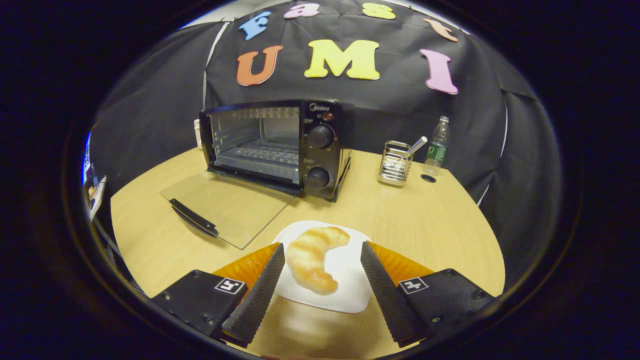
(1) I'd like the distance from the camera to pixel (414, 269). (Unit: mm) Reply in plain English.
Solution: Its depth is about 84mm.
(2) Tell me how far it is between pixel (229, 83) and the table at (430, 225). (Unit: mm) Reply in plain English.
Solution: approx 1173mm
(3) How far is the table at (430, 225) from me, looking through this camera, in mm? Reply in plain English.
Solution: 237mm from the camera.
